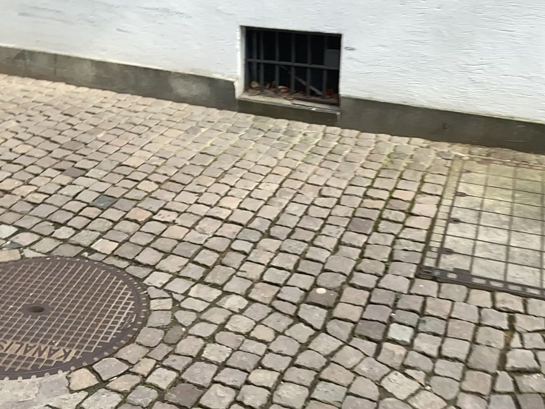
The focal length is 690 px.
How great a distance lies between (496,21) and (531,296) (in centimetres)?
155

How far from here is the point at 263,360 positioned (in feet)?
7.28

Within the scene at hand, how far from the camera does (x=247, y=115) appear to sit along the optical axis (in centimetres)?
402

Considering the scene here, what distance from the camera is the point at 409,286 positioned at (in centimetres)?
259

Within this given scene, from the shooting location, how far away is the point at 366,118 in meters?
3.83

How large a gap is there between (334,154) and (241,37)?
36.5 inches

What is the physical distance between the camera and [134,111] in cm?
402

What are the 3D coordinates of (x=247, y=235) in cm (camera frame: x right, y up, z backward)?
(-11, -13, -293)

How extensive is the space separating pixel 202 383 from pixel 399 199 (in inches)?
56.9

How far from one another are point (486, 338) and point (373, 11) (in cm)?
196

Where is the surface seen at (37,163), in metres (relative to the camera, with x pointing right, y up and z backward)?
(-1.17, 0.20, -3.45)

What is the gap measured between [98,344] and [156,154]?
4.91 ft

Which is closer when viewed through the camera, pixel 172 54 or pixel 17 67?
pixel 172 54

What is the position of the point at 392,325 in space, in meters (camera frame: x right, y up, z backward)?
(0.42, -0.42, -2.40)

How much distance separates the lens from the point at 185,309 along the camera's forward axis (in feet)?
8.10

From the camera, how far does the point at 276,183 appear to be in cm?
333

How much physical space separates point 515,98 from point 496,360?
175 cm

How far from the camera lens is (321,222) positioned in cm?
302

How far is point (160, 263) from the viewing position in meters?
2.74
